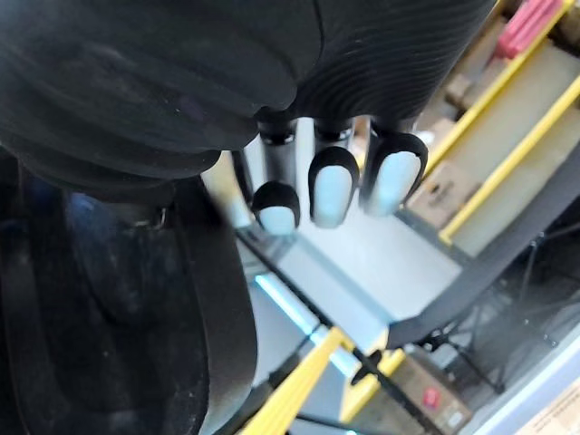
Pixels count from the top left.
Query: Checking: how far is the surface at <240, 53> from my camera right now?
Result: 4.7 cm
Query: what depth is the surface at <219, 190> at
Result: 10.5 cm
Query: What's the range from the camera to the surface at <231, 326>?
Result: 11.7 cm
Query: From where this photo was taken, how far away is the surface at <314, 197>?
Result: 10.3 cm
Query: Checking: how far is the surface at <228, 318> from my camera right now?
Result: 11.4 cm
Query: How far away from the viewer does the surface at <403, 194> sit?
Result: 10.4 cm
